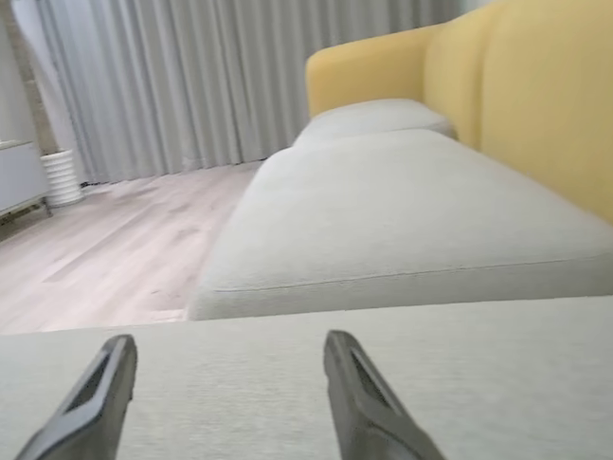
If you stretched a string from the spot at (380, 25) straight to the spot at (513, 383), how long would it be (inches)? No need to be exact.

I get 136 inches.

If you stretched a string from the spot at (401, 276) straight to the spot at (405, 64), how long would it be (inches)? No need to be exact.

I get 89 inches.

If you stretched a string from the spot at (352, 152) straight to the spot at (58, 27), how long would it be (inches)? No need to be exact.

I get 131 inches.

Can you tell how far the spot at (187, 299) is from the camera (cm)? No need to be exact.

It's about 138 centimeters away.

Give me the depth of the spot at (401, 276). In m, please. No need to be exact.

Roughly 0.59 meters.

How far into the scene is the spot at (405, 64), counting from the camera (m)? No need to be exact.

Close to 2.65 meters.

